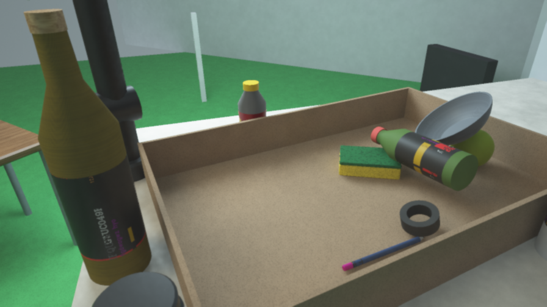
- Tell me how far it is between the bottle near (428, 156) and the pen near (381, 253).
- 17.0cm
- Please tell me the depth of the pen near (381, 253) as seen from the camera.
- 44.3cm
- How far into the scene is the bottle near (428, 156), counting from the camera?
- 52.0cm
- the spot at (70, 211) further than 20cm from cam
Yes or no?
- Yes
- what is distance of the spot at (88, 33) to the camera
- 51.4cm
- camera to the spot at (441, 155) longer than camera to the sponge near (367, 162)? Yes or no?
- No
